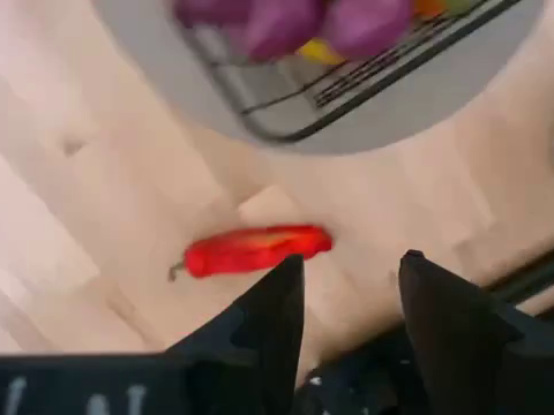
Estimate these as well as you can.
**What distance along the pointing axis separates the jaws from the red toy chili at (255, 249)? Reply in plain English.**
Along the tool axis, the red toy chili at (255, 249) sits beyond the tool tip by 18.9 centimetres.

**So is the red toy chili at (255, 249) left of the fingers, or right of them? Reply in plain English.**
Relative to the gripper, the red toy chili at (255, 249) is on the left.

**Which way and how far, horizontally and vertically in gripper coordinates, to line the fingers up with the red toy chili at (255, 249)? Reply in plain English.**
The sideways and vertical offset from the gripper's axis to the red toy chili at (255, 249) is 6.5 centimetres left and 8.8 centimetres down.

